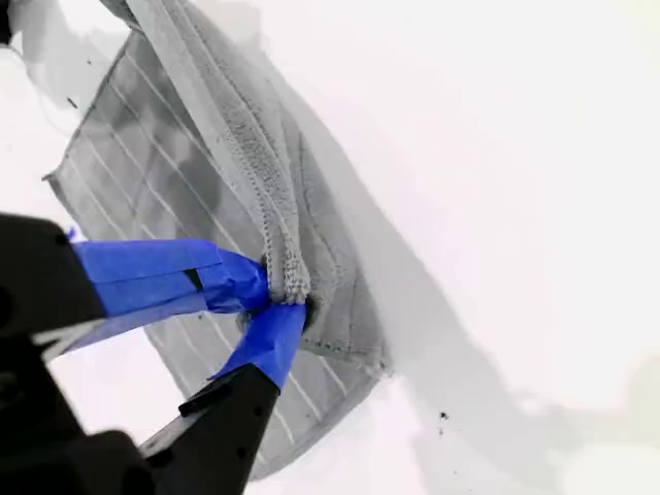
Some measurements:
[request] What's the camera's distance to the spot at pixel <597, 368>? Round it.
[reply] 20 centimeters.
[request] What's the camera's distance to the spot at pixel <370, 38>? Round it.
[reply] 23 centimeters.
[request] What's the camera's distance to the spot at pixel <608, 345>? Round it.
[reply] 19 centimeters.
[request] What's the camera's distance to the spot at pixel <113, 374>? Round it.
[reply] 38 centimeters.
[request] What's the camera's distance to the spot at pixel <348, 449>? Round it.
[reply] 27 centimeters.
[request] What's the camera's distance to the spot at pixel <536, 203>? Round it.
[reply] 20 centimeters.
